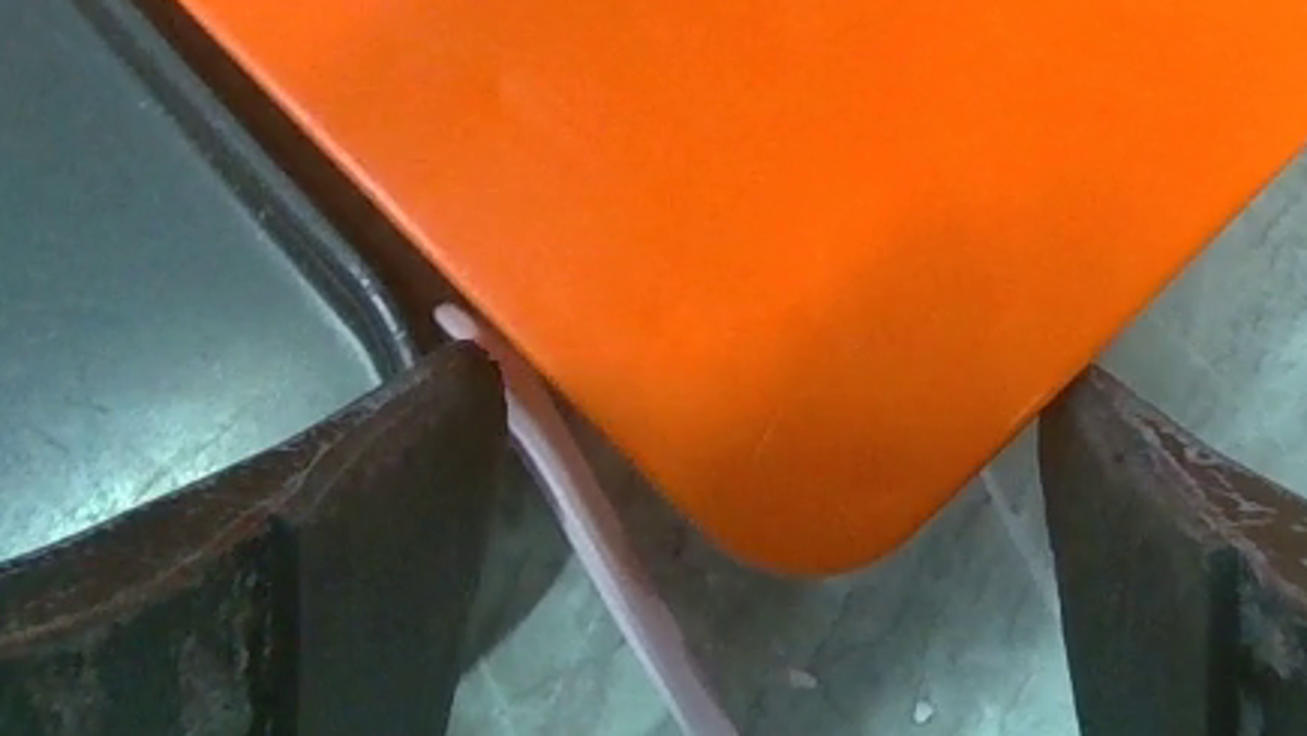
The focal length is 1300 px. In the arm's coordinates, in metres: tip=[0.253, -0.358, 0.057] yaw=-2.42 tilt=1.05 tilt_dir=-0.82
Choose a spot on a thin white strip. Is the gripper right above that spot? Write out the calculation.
Thin white strip: at (602, 572)
Going straight down, the gripper lands at: (766, 367)
Offset right in the image ~ -0.026 m
Offset up in the image ~ -0.028 m
Image right, in the arm's axes = (cos(yaw), sin(yaw)) = (cos(-2.42), sin(-2.42)) = (-0.751, -0.661)
Image up, in the arm's axes = (-sin(yaw), cos(yaw)) = (0.661, -0.751)
Move = offset right * image right + offset up * image up = -0.026 * (-0.751, -0.661) + (-0.028) * (0.661, -0.751) = (0.001, 0.038) m
Goal = tip + move = (0.253, -0.358) + (0.001, 0.038) = (0.254, -0.320) m
Distance to move = sqrt(0.001**2 + 0.038**2) = 0.038 m
Lined up (within 0.02 m)? 0.038 >= 0.02, so no
